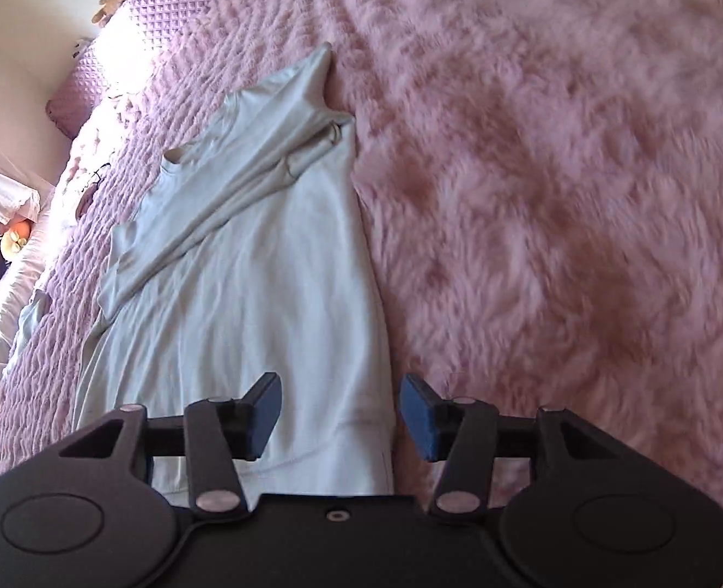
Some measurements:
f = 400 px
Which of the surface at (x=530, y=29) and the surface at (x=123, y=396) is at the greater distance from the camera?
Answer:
The surface at (x=123, y=396)
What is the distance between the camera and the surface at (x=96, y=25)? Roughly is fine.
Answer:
155 cm
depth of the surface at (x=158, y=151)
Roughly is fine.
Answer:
79 cm
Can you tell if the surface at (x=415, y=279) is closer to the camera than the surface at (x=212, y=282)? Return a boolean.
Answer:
True
